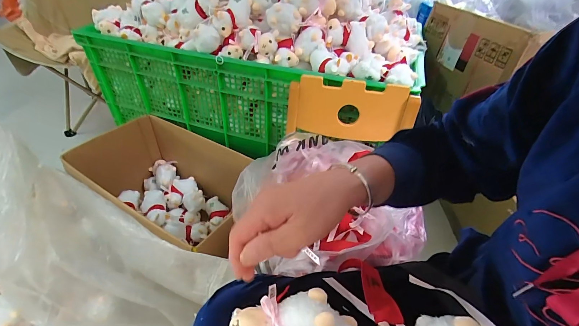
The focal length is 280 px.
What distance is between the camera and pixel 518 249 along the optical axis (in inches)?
9.42

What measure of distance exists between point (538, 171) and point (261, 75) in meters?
0.592

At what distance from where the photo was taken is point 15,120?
46.52 inches

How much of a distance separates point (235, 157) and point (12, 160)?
0.524m

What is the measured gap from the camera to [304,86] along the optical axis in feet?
2.071

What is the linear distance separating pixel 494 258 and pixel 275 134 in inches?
24.32

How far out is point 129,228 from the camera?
0.612m

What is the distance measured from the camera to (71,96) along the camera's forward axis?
3.948ft

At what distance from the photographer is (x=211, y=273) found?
0.574 metres

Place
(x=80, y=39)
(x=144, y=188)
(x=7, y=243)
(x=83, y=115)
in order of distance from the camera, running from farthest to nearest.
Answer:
(x=83, y=115) → (x=144, y=188) → (x=80, y=39) → (x=7, y=243)

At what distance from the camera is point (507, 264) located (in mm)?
256

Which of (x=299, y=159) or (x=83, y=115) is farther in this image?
(x=83, y=115)

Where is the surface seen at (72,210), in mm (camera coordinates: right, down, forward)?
(-561, 124, 731)

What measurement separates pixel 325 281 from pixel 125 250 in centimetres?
51.1

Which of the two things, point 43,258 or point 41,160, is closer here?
point 43,258

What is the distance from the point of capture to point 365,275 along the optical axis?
350mm

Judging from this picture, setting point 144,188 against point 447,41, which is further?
point 144,188

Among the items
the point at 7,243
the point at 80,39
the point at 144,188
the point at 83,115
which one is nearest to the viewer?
the point at 7,243

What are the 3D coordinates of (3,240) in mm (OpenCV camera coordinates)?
(-584, 158, 576)

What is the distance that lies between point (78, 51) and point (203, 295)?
1.017 m

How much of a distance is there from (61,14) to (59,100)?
0.404 m

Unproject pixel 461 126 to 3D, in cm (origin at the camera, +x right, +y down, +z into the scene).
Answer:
(21.2, -4.5, 35.0)

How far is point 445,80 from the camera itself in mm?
907
